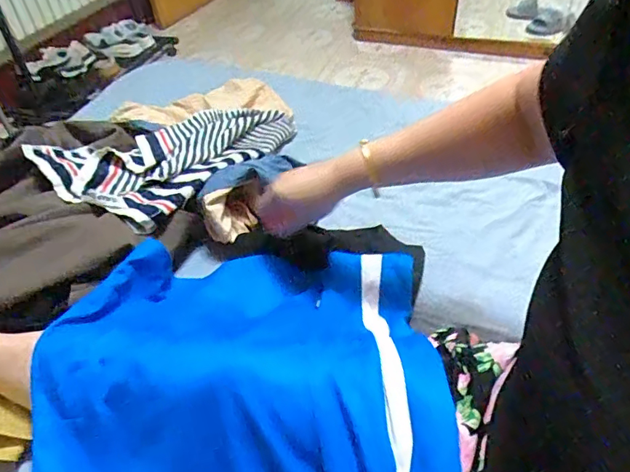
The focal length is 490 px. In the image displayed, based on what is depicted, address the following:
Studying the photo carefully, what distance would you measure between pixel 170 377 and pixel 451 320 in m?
0.363

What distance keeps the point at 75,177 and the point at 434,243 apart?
1.757 ft

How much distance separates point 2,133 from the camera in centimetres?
188.3

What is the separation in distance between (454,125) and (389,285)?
23.5 centimetres

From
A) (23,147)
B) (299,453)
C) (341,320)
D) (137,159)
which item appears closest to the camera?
(299,453)

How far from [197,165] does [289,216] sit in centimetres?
26.8

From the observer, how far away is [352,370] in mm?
457

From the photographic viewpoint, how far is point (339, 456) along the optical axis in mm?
423

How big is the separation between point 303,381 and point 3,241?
0.438 meters

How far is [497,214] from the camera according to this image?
803 millimetres

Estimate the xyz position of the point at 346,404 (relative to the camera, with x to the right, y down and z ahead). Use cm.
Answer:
(2.8, 15.2, 43.8)

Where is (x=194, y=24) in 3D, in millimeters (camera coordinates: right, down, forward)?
(-626, -1095, 2515)

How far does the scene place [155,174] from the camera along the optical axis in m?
0.732

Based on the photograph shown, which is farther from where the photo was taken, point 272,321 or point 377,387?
point 272,321

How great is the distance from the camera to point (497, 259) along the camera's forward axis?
72.7cm

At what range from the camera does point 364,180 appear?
0.553 m

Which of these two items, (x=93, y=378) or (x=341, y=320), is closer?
(x=93, y=378)

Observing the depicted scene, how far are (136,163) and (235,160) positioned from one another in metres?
0.165

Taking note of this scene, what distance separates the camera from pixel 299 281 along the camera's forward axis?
0.646 m

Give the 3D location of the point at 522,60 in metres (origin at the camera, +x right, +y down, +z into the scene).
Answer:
(1.076, -0.910, 2.515)

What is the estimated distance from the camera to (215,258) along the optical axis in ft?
2.322

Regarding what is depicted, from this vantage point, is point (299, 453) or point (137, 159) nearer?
point (299, 453)

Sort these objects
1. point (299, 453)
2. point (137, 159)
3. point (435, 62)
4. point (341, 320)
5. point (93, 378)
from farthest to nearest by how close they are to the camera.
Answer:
point (435, 62) > point (137, 159) > point (341, 320) > point (93, 378) > point (299, 453)
